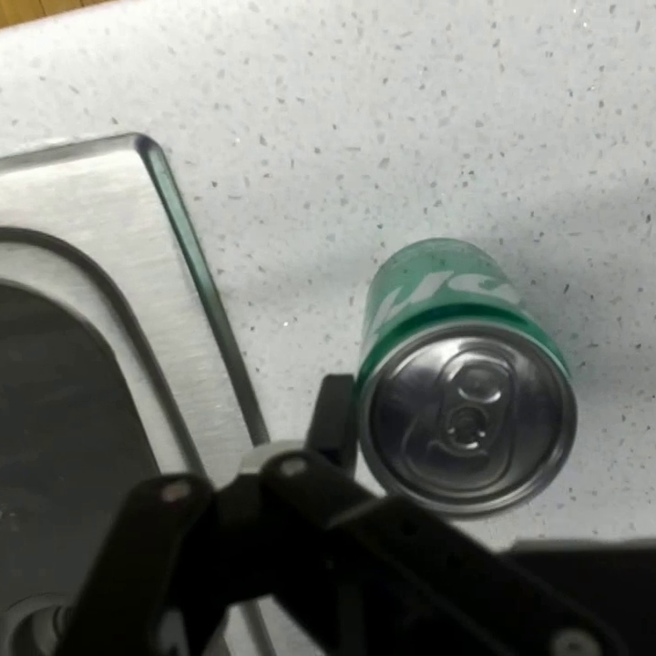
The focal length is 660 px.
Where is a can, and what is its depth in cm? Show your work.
Position in the image: (465, 388)
Opposite edges: (358, 377), (568, 377)
Span in pixels = 568 - 358 = 210 px
Actual span ≈ 4.7 cm
Distance from the camera = focal length * actual span / span in pixels = 660 * 4.7 / 210 = 14.8 cm
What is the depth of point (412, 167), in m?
0.244
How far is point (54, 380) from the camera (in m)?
0.277
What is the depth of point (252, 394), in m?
0.268
